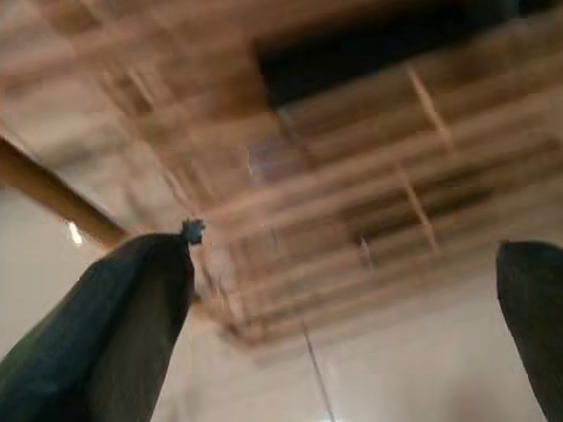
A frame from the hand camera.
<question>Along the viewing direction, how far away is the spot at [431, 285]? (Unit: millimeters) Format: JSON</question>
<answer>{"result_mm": 788}</answer>
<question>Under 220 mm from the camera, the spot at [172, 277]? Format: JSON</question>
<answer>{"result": true}</answer>
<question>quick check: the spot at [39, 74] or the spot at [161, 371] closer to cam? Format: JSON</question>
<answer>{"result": "spot at [161, 371]"}</answer>
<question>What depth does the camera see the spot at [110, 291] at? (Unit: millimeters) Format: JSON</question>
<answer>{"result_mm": 71}</answer>
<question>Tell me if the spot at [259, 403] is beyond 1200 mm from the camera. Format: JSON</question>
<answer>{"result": false}</answer>
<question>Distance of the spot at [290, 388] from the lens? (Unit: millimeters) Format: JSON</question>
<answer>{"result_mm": 761}</answer>
